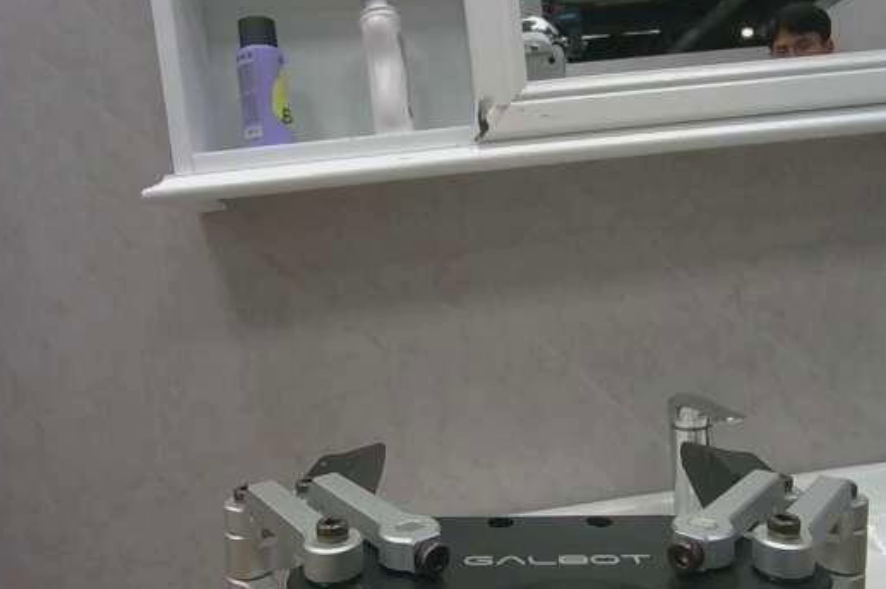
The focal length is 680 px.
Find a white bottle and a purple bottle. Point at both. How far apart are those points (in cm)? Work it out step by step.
White bottle: pixel (381, 21), depth ~ 61.7 cm
Purple bottle: pixel (263, 81), depth ~ 60.8 cm
Offset in the image plane ~ 12.0 cm
Depth offset = 61.7 - 60.8 = 0.9 cm
Distance = sqrt(offset in the image plane**2 + depth offset**2) = sqrt(12.0**2 + 0.9**2) = 12.0 cm
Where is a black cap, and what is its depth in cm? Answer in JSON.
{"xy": [254, 29], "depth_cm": 60.7}
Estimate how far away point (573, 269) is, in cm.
72.8
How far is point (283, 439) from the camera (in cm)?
71.7
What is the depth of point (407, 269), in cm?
71.4
